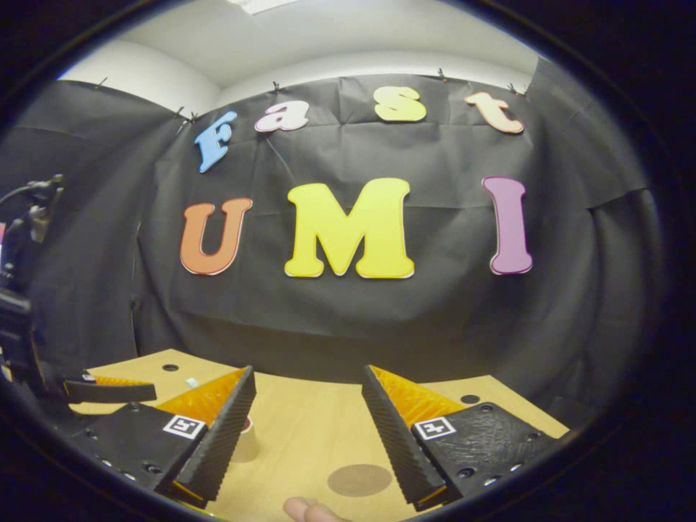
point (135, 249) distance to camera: 30.4 inches
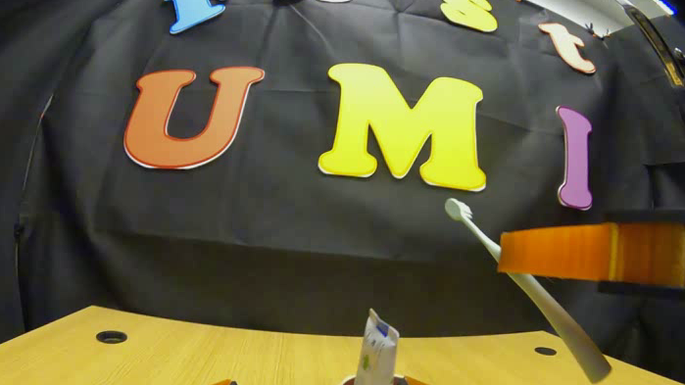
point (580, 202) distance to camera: 24.2 inches
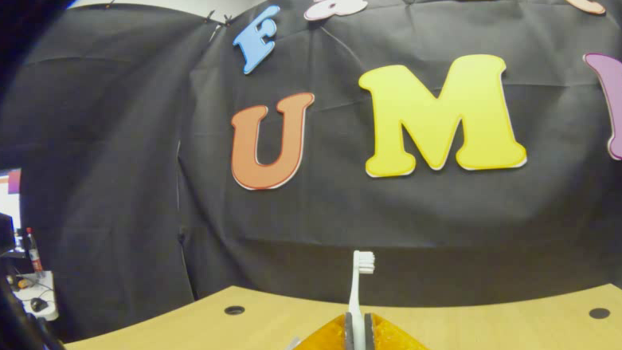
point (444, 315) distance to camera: 16.2 inches
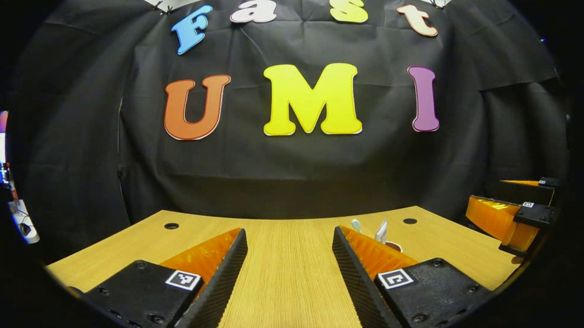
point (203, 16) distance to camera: 22.8 inches
